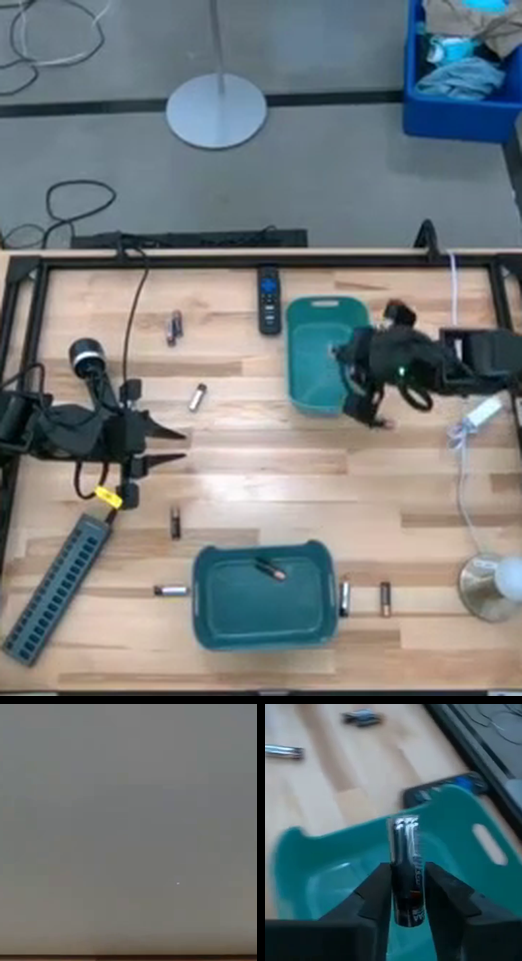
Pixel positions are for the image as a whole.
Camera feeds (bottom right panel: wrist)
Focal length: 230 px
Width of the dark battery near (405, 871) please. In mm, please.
14 mm
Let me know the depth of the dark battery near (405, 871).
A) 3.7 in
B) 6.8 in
A) 3.7 in
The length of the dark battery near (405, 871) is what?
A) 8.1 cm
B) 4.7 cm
B) 4.7 cm
